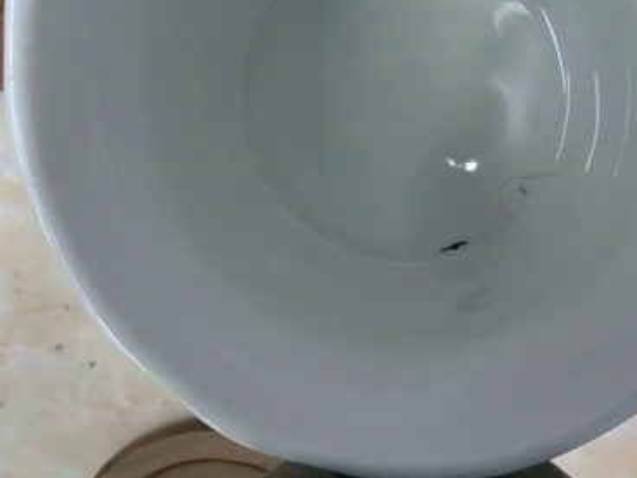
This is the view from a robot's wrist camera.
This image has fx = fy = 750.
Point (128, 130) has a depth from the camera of 102 millimetres.
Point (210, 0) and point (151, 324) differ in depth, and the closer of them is point (151, 324).
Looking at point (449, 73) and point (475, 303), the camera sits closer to point (475, 303).
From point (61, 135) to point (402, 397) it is 54 millimetres.
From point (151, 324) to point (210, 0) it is 52 millimetres.
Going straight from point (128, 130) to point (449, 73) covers 87 millimetres.
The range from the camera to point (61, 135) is 93 millimetres.
